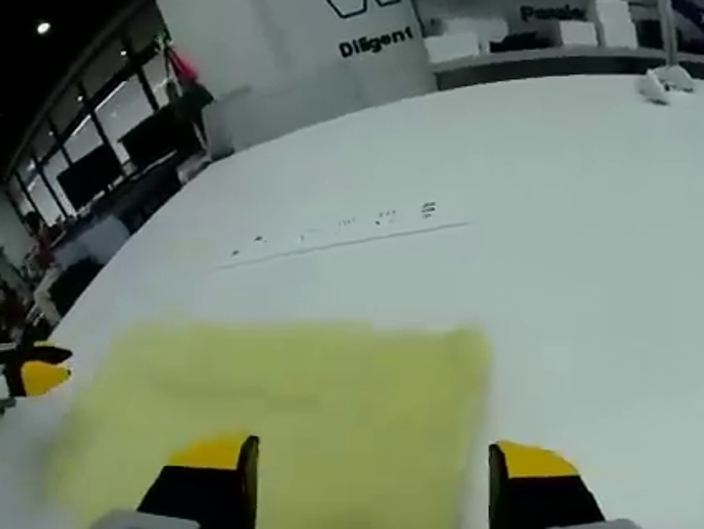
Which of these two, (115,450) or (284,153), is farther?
(284,153)

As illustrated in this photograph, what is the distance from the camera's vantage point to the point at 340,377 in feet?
0.667

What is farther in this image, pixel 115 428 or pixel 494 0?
pixel 494 0

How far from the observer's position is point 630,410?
0.120 m

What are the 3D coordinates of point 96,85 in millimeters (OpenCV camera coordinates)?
(-2955, -2111, 2839)

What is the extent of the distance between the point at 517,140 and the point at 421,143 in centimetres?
14.6

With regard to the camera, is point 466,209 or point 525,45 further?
point 525,45

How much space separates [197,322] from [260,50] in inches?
91.07

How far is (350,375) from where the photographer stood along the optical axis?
0.663 feet

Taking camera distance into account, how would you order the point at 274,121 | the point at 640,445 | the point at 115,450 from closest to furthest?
the point at 640,445
the point at 115,450
the point at 274,121

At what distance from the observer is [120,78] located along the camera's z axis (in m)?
2.810

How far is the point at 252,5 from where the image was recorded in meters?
1.802

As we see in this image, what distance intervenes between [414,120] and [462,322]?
51.2 centimetres

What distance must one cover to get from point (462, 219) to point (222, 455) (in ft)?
0.880

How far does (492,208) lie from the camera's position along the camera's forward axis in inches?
11.68

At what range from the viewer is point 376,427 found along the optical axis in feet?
0.550

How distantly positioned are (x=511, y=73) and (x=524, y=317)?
229.7 centimetres

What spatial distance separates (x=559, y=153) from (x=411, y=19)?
2.203 m

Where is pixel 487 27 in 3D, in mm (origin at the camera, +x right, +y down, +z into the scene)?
(760, -1385, 1568)

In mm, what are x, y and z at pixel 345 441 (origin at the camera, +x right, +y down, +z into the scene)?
(-4, 92, 166)

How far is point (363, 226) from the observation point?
1.141ft

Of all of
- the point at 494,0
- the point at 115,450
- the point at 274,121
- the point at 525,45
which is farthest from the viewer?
the point at 494,0

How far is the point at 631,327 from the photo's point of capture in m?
0.153
